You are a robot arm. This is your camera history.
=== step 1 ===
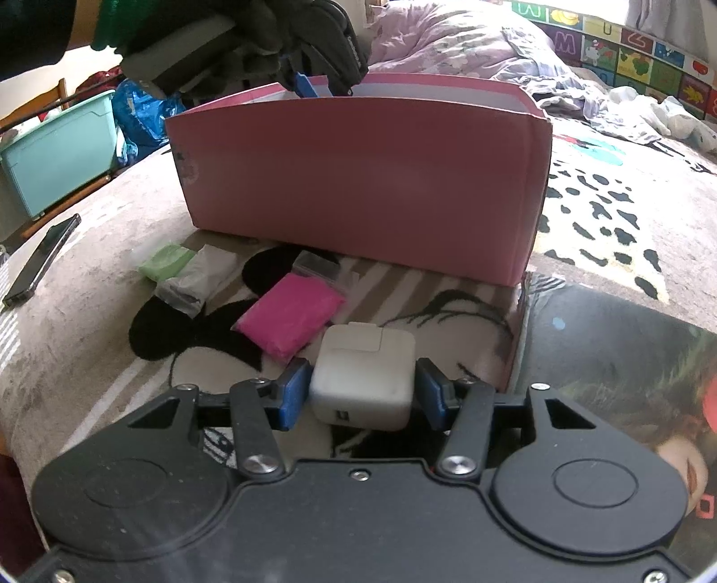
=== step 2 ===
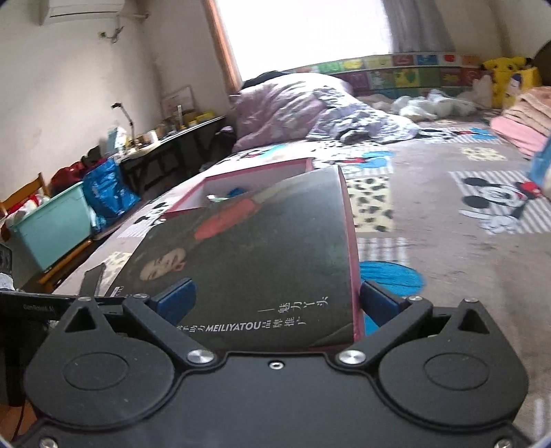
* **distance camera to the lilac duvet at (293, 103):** 129.4 cm
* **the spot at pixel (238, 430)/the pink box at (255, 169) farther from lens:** the pink box at (255, 169)
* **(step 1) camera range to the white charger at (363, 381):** 11.6 cm
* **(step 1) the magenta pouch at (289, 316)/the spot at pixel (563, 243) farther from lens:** the spot at pixel (563, 243)
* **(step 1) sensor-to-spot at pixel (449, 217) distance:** 18.4 cm
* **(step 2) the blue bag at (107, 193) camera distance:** 122.9 cm
